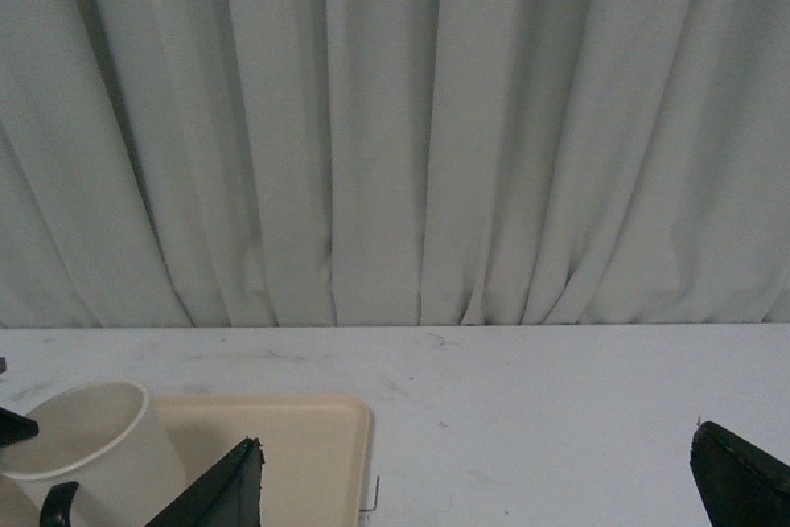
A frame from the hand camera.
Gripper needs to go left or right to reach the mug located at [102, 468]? left
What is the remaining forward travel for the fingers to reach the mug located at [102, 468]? 0.150 m
